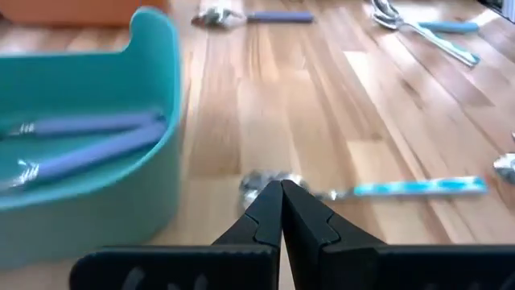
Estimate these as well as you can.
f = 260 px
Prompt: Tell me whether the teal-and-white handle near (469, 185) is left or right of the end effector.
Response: right

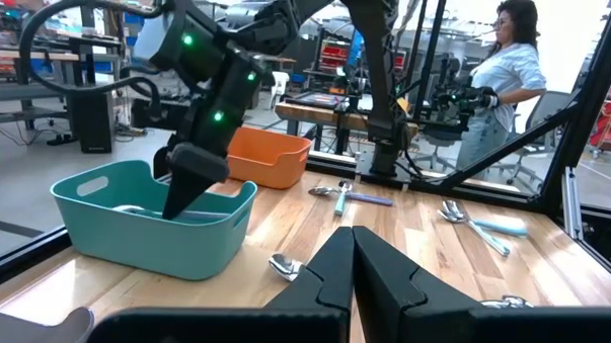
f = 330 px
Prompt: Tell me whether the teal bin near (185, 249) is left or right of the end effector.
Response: left

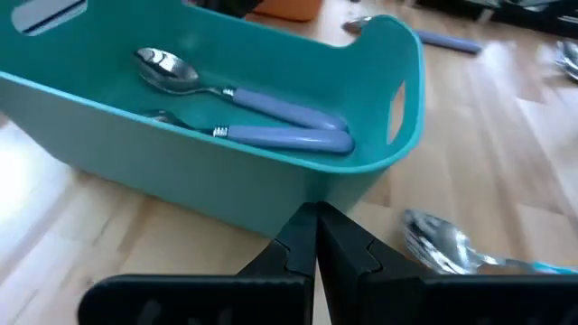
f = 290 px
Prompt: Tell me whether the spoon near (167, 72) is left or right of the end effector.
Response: left

